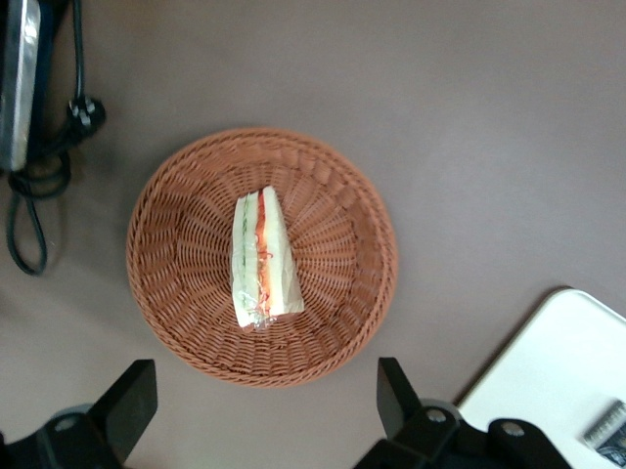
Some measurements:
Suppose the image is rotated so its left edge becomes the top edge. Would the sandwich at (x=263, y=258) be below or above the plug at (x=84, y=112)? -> Below
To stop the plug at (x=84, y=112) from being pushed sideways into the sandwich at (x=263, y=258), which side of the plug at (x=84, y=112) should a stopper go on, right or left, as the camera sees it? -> Right
